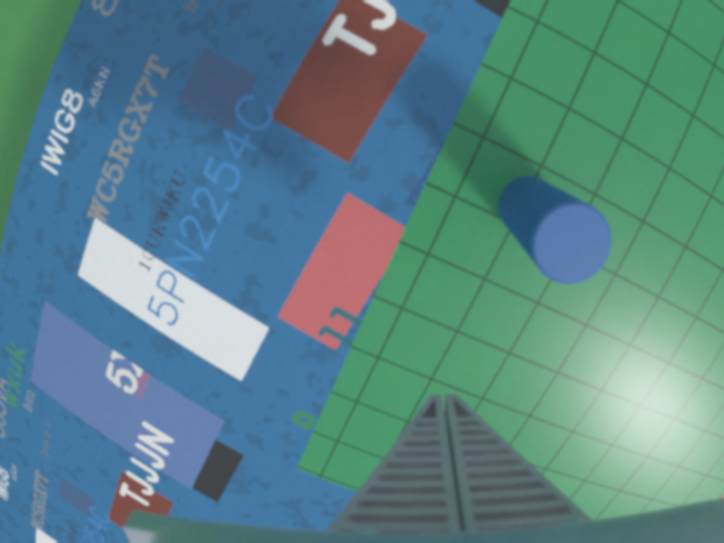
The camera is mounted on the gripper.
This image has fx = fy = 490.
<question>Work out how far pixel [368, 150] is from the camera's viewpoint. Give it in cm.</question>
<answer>19.2cm.</answer>
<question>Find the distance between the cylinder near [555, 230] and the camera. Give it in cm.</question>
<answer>That's 13.0cm.</answer>
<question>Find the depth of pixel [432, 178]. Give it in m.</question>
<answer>I'd say 0.192m.</answer>
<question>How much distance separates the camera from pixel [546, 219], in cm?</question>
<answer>Its depth is about 13.0cm.</answer>
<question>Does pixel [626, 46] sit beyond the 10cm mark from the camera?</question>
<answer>yes</answer>
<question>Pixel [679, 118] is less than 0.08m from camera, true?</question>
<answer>no</answer>
